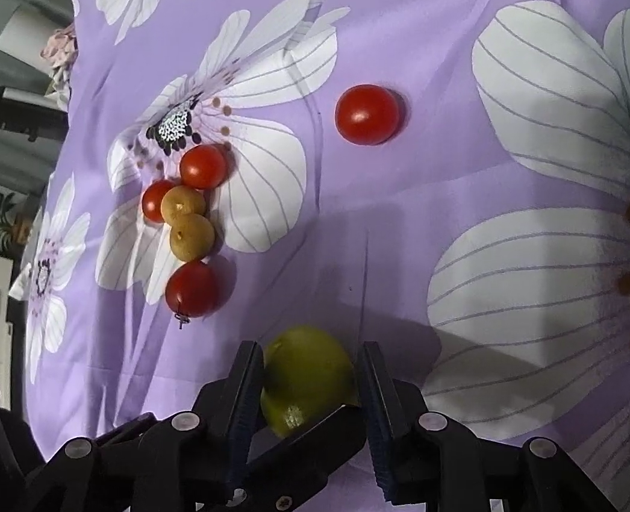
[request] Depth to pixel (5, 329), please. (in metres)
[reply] Around 1.465 m.
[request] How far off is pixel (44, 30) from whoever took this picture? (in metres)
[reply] Close to 0.752 m.
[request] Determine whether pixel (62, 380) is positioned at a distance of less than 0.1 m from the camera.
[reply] nope
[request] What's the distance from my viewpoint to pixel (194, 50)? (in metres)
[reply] About 0.287 m.
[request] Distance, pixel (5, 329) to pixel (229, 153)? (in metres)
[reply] About 2.099 m, straight-line.
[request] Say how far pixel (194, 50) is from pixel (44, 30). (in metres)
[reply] Around 0.994 m.
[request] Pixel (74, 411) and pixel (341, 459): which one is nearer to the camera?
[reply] Pretty sure it's pixel (341, 459).
